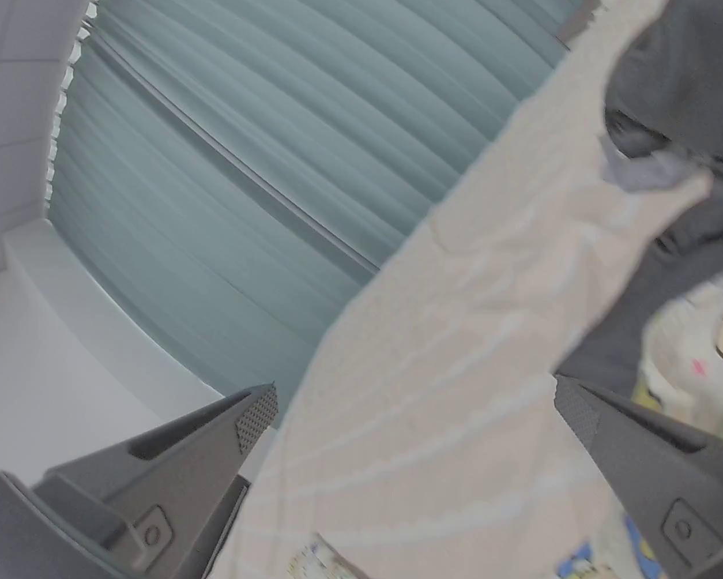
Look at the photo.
Tell me how far into the scene the spot at pixel (524, 452) sits, measured from the camera. I need it in centimeters. Digits only.
17.0
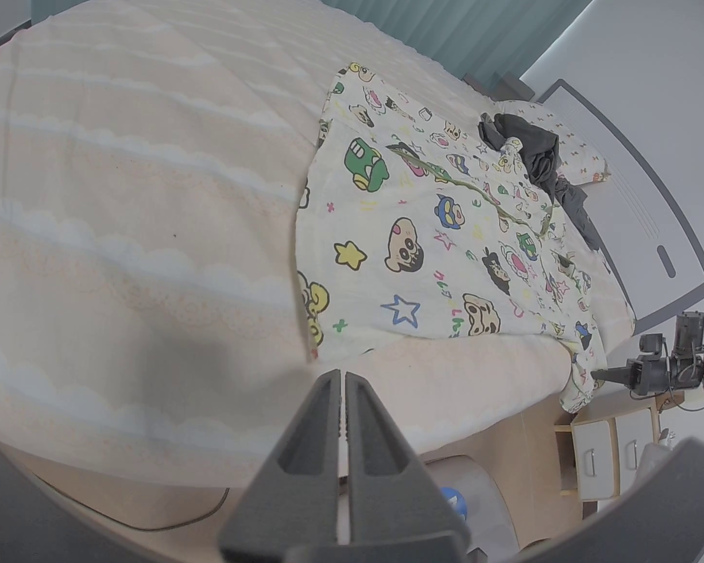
Tell me how far into the scene the spot at pixel (241, 147) sits, measured from the camera. I need it in centimeters. Digits only.
16.1
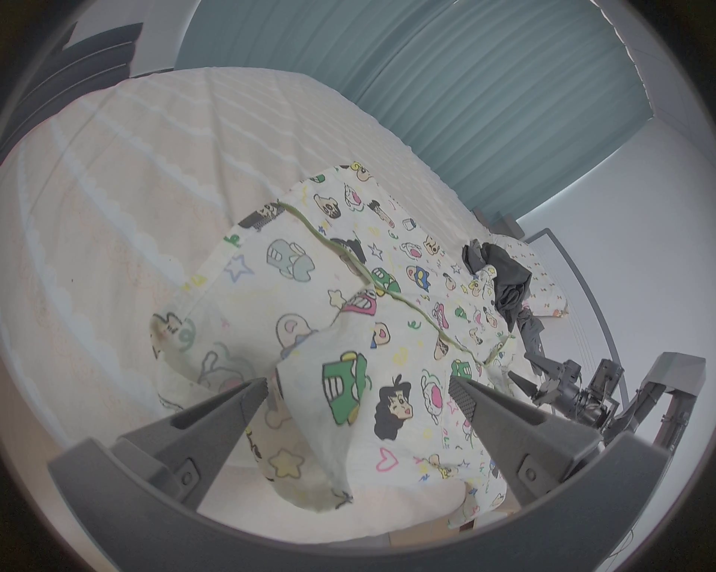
Tell me how far into the scene the spot at pixel (346, 454) sits, measured from the camera. I need it in centimeters. Digits only.
10.7
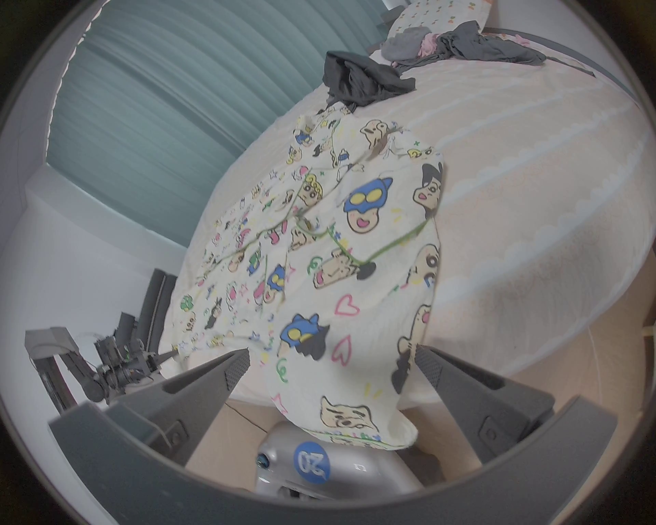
Tell me how far into the scene the spot at pixel (438, 245) sits, measured from the camera. I need it in centimeters. Digits only.
11.9
